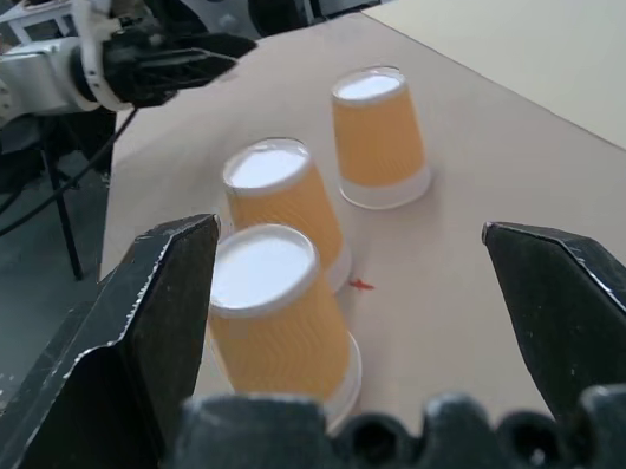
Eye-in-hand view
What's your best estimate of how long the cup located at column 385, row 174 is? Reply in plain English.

102 mm.

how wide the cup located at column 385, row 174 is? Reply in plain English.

I'd say 58 mm.

